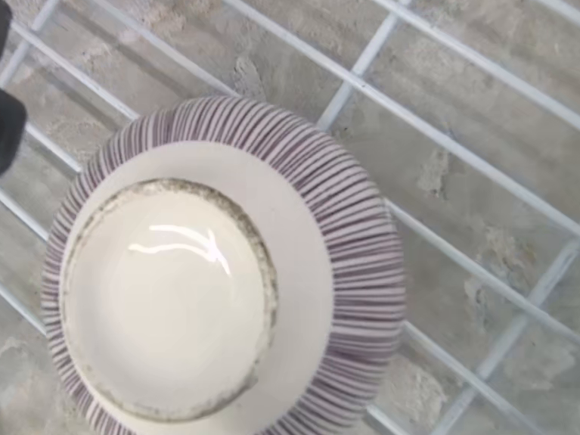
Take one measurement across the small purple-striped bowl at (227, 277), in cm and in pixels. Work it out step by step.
Real size ≈ 9.2 cm
Edges: (56, 217), (386, 365)
Size in pixels = √((386 - 56)² + (365 - 217)²) = 362 px
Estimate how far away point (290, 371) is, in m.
0.112
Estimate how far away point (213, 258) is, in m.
0.105
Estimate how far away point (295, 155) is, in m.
0.124
